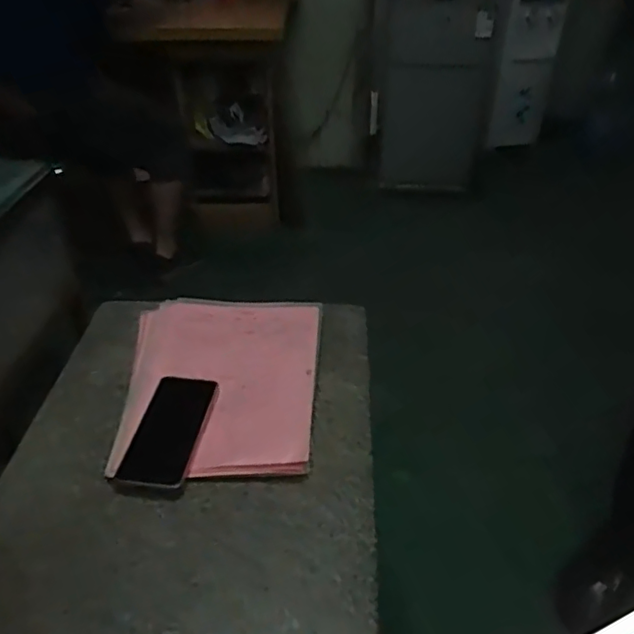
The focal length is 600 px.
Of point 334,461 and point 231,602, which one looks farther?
point 334,461

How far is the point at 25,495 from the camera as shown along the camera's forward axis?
657 millimetres

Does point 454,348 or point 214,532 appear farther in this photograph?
point 454,348

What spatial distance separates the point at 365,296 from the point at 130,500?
1730mm

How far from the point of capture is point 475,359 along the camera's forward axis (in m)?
2.327

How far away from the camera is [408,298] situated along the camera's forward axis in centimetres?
232.9

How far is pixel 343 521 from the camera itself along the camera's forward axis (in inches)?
24.74

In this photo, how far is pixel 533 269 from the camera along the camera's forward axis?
88.71 inches

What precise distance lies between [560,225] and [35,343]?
6.566 feet

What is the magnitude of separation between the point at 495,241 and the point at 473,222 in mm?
109

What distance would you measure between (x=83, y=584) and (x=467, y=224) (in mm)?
1953

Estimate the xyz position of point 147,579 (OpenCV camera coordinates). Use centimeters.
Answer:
(-16.3, 25.3, 57.7)

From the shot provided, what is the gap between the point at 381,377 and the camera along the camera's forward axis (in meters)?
2.356

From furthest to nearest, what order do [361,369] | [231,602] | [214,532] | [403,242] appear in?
[403,242] > [361,369] > [214,532] > [231,602]

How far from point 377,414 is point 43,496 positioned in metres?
1.784

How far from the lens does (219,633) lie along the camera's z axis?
0.543 meters

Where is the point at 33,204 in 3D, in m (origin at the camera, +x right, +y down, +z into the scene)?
(-0.363, -0.144, 0.766)

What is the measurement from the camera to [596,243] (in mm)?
2212

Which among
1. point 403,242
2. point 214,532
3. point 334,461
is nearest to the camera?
point 214,532

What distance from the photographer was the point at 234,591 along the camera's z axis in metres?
0.568

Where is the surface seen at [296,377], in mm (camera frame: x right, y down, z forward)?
(-27, 79, 780)

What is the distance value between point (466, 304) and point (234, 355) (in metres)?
1.642

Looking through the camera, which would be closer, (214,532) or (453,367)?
(214,532)
